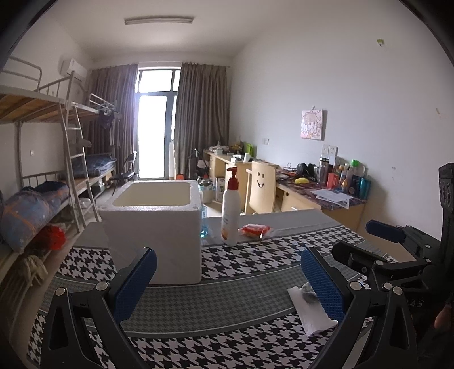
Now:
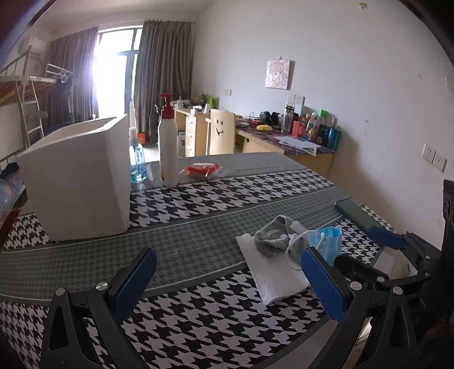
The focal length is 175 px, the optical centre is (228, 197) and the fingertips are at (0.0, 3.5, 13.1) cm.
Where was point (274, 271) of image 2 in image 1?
[315, 313]
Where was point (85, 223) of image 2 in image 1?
[165, 273]
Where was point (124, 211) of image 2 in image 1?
[200, 266]
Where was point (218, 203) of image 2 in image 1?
[271, 261]
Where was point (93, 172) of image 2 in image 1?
[183, 239]
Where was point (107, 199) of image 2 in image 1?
[191, 259]
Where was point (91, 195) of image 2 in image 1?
[177, 255]
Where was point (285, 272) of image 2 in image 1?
[322, 314]
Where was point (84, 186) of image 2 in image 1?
[172, 248]
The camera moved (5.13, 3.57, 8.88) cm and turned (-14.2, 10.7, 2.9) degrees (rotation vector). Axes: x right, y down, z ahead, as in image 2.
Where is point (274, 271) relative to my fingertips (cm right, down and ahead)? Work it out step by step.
Match in image 1: (315, 313)
Lens distortion: too large to triangulate
Depth by eye ≈ 20.4 cm
Right of the camera ≈ 6.0 cm
Down from the camera ≈ 9.4 cm
Offset = (right, down, depth) - fingertips = (6.0, 9.4, 20.4) - (0.0, 3.5, 13.1) = (6.0, 5.9, 7.3) cm
Is that point where the fingertips would close? no
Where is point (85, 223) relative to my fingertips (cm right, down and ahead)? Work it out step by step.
Match in image 1: (165, 273)
Lens distortion: too large to triangulate
Depth by eye ≈ 19.6 cm
Right of the camera ≈ -21.3 cm
Down from the camera ≈ 3.9 cm
Offset = (right, down, depth) - fingertips = (-21.3, 3.9, 19.6) - (0.0, 3.5, 13.1) = (-21.3, 0.4, 6.5) cm
Is that point where the fingertips would close? no
